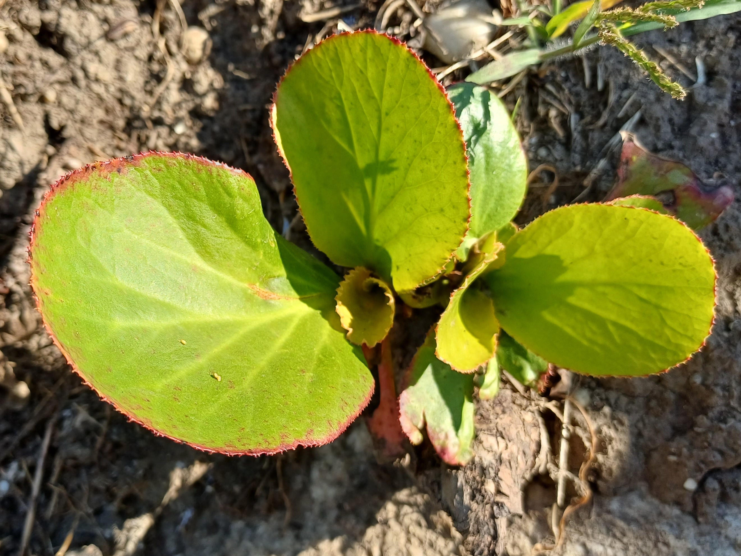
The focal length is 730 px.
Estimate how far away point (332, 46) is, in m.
0.23
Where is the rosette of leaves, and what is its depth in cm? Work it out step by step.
Location: (393, 239)
Endpoints: (36, 281), (704, 255)
Apparent size = √((704 − 36)² + (281 − 255)²) = 669 px
True size ≈ 23.1 cm
Depth = focal length × true size ÷ apparent size = 730 × 23.1 ÷ 669 = 25.2 cm
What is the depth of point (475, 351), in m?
0.27
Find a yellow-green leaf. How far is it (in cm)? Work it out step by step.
Location: (374, 157)
Endpoints: (330, 37), (421, 284)
Apparent size = √((421 − 330)² + (284 − 37)²) = 263 px
True size ≈ 9.0 cm
Depth = focal length × true size ÷ apparent size = 730 × 9.0 ÷ 263 = 25.0 cm
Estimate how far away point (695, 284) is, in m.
0.23
